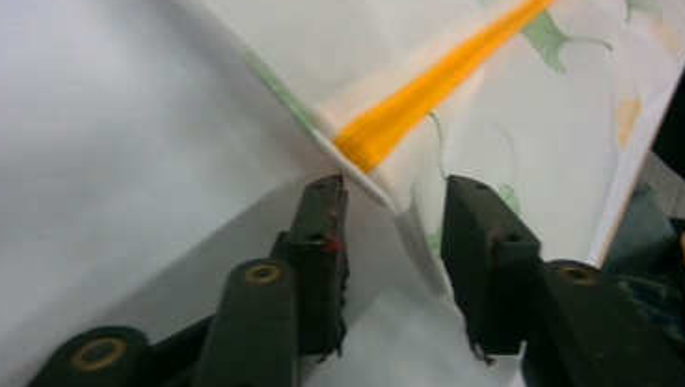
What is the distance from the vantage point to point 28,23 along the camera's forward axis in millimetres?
110

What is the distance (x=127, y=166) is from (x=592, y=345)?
0.111 metres

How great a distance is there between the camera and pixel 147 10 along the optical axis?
105 millimetres

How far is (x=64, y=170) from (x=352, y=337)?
3.45 inches

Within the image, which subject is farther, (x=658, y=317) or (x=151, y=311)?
(x=658, y=317)

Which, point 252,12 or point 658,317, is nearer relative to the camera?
point 252,12

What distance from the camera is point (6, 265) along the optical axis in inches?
3.57

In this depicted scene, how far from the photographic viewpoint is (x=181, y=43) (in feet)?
0.346

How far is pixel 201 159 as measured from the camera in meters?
0.112

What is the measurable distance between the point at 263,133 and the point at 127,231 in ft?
0.139

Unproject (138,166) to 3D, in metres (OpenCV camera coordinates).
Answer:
(-0.054, -0.007, 0.109)

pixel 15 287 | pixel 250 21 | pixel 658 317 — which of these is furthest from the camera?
pixel 658 317

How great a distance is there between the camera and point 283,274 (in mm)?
69

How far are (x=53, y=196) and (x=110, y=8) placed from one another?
5.7cm

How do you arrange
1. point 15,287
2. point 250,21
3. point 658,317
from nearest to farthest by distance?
1. point 15,287
2. point 250,21
3. point 658,317

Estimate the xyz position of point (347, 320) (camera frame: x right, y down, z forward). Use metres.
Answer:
(0.001, 0.036, 0.112)

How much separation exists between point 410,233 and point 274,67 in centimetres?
6.4

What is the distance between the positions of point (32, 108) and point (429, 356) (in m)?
0.129

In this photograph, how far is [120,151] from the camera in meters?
0.110

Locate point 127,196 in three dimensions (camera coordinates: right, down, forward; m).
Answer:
(-0.056, 0.001, 0.107)

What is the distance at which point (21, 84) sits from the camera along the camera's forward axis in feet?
0.343

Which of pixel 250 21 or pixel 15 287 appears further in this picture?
pixel 250 21

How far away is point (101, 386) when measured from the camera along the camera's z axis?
0.166 feet
